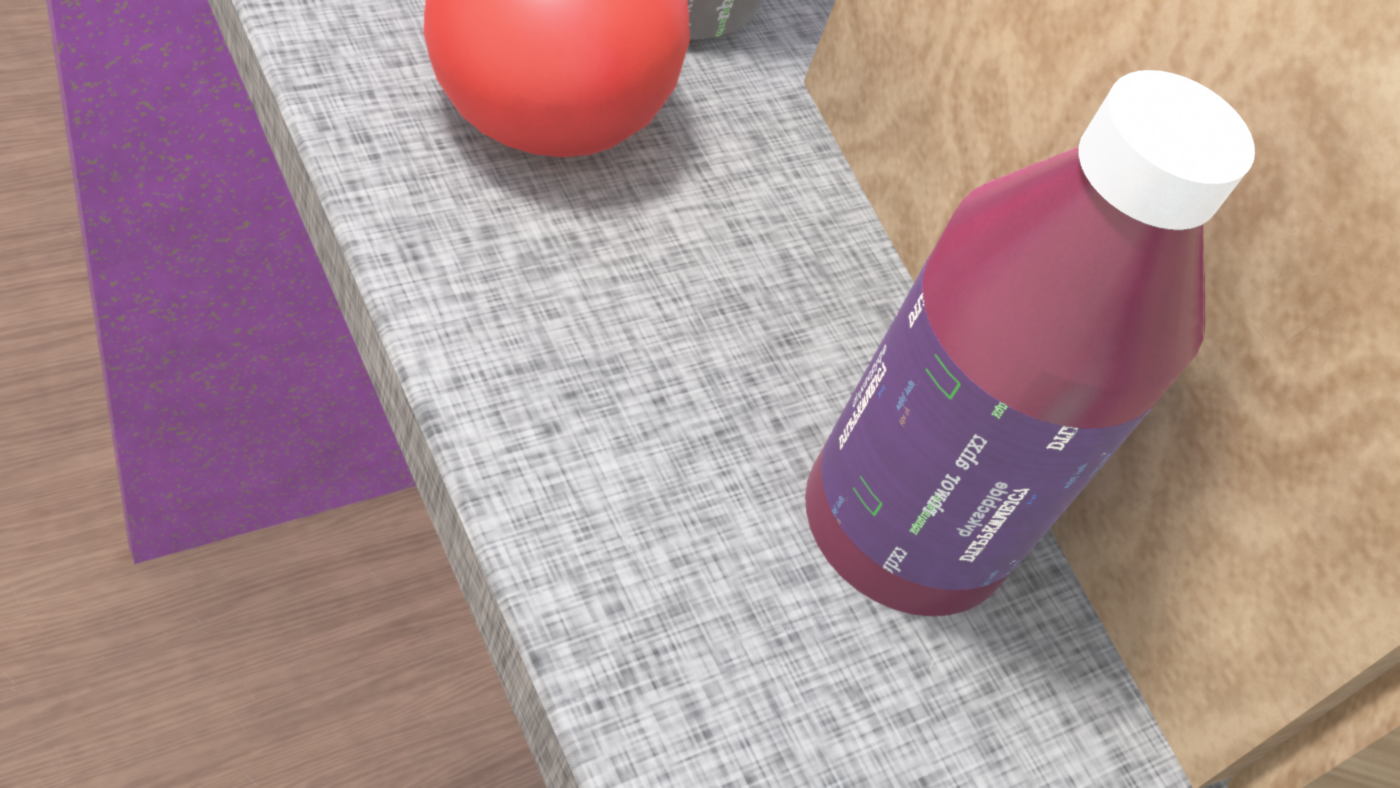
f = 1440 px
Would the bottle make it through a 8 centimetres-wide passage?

Yes

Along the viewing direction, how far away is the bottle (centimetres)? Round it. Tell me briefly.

Looks like 29 centimetres.

